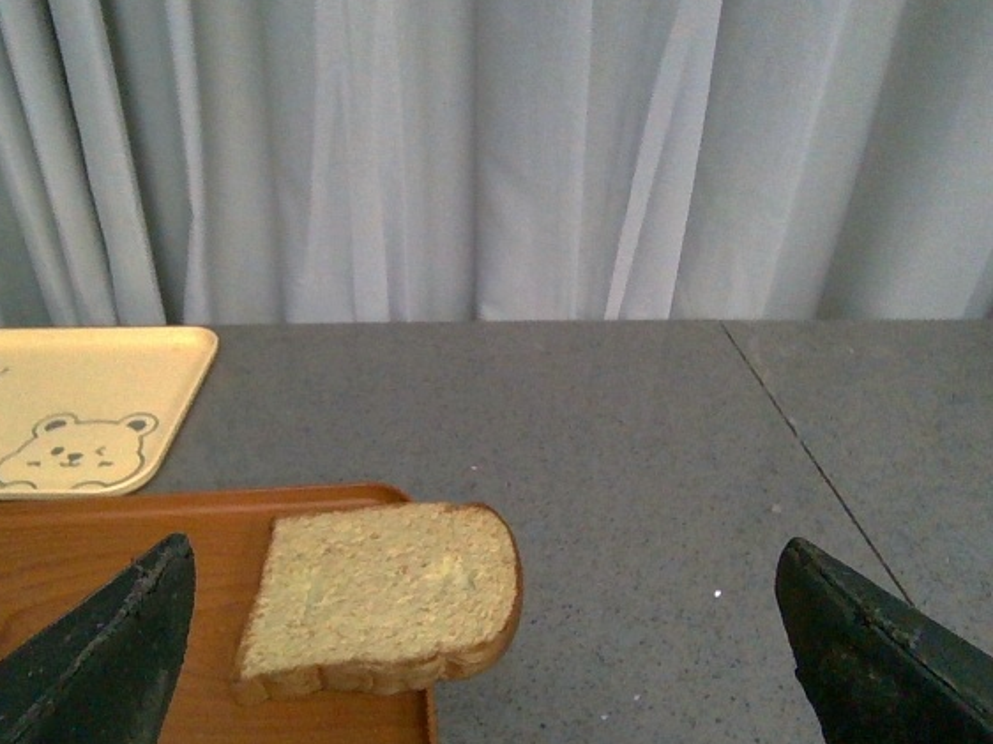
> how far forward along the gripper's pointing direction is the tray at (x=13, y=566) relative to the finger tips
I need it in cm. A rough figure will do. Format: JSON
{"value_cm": 24}
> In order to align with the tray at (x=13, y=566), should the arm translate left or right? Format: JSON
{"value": "left"}
